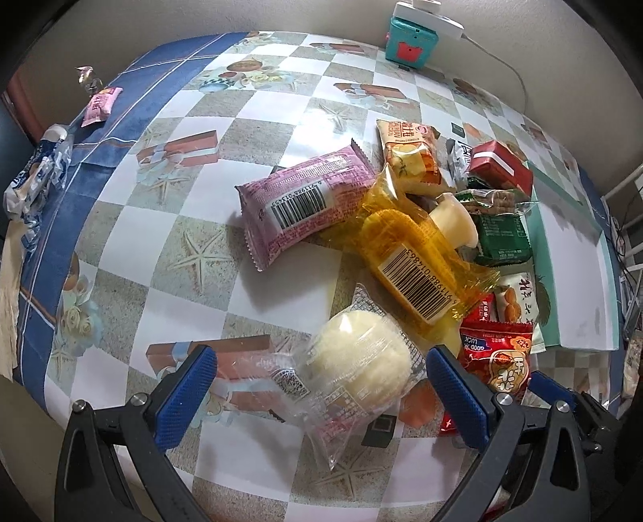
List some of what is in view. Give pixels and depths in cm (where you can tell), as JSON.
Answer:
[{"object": "table", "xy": [133, 257], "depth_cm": 15.4}, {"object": "clear-wrapped bun", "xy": [358, 368]}]

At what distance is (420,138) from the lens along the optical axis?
17.4 cm

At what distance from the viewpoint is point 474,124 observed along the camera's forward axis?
257 mm

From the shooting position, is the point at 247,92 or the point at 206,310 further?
the point at 247,92

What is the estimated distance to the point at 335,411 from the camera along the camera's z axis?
4.11 inches

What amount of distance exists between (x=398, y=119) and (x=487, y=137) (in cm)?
15.3

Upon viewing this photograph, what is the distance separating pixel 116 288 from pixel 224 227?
0.104m

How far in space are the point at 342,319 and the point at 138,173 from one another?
23.0 centimetres

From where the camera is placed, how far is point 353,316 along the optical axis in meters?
0.126

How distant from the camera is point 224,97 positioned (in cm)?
21.6

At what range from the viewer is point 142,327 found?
0.462 ft

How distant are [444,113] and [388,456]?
38.6 cm

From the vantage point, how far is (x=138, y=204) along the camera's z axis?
0.550ft

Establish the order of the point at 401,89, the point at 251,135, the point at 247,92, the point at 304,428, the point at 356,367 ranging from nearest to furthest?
1. the point at 356,367
2. the point at 304,428
3. the point at 251,135
4. the point at 247,92
5. the point at 401,89

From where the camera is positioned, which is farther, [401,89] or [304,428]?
[401,89]

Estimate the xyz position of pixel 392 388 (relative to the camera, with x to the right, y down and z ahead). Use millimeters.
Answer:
(37, 57, 113)

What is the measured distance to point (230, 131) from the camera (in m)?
0.199

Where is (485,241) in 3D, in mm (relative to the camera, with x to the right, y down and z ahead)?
(134, -28, 168)
